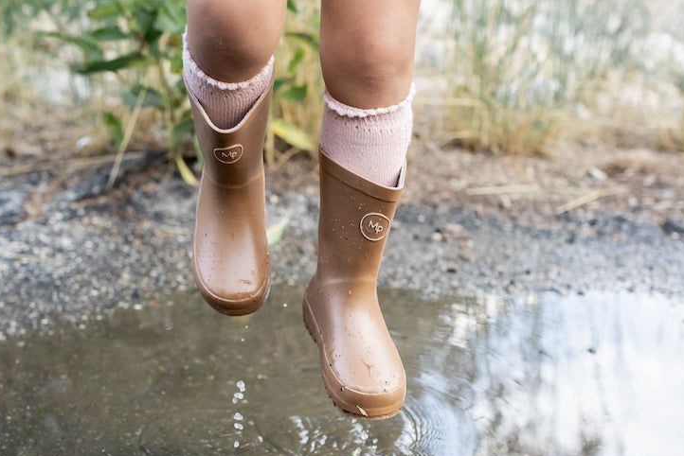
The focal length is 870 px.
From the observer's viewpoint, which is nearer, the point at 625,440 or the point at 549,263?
the point at 625,440

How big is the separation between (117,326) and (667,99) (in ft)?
9.54

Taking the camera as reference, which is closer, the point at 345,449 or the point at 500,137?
the point at 345,449

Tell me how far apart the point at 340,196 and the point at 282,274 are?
35.1 inches

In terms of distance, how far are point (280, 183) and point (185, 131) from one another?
418mm

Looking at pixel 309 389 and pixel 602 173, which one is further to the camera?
pixel 602 173

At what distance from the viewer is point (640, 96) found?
13.2ft

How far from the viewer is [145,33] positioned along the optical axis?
2.46 m

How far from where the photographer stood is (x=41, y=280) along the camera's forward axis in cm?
226

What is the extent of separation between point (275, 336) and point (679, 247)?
4.29ft

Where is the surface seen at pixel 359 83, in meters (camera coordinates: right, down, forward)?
(0.03, -0.22, 1.38)

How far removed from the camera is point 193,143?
2.84 meters

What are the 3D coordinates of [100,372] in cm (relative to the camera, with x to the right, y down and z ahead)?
(-51, 31, 182)

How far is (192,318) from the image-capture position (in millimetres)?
2104

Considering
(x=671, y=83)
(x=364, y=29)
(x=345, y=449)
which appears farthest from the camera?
(x=671, y=83)

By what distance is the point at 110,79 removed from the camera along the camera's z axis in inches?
140

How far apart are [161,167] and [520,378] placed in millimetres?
1527

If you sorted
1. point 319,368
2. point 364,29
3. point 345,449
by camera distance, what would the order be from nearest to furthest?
point 364,29 < point 345,449 < point 319,368

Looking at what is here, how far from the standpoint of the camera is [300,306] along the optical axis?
2193 millimetres

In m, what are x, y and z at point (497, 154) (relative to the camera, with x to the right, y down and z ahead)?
(0.58, -0.27, 3.35)

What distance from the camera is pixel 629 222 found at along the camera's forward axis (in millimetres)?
2798

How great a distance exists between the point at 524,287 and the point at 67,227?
1.32 metres

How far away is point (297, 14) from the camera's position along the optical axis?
9.11ft
